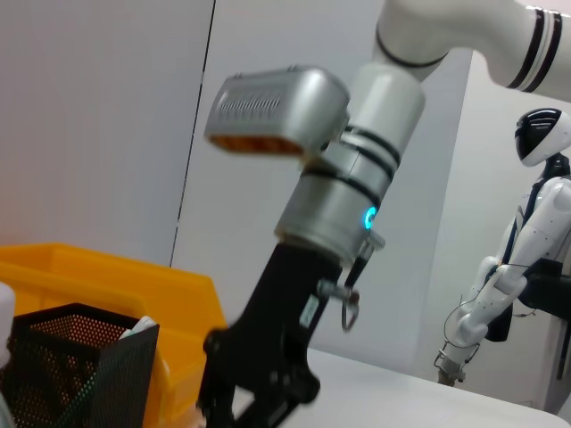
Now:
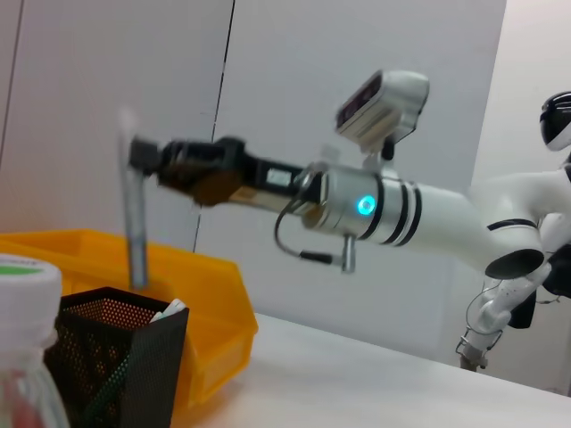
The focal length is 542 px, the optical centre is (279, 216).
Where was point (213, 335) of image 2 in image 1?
[186, 351]
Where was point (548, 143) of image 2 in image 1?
[523, 158]
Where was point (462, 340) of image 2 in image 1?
[440, 353]
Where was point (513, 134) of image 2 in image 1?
[489, 149]
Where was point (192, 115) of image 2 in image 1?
[169, 129]
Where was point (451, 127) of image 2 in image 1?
[425, 144]
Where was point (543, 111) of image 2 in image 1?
[518, 127]
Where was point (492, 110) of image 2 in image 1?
[468, 125]
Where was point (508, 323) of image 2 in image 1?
[485, 336]
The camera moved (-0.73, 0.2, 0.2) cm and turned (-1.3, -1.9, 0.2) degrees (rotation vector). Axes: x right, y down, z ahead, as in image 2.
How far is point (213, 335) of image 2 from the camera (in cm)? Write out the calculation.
In image 1: (186, 351)
Lens distortion: small
Corrected for the turn = (186, 351) rotated by (1.3, 1.9, -0.2) degrees = (205, 338)
Disparity in x = 205 - 213 = -8 px, too small to triangulate
Depth ~ 53.2 cm
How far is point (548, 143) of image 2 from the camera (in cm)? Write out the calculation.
In image 1: (523, 158)
Lens distortion: small
Corrected for the turn = (523, 158) rotated by (1.3, 1.9, -0.2) degrees = (545, 144)
Disparity in x = 545 - 548 = -3 px, too small to triangulate
Depth ~ 193.0 cm
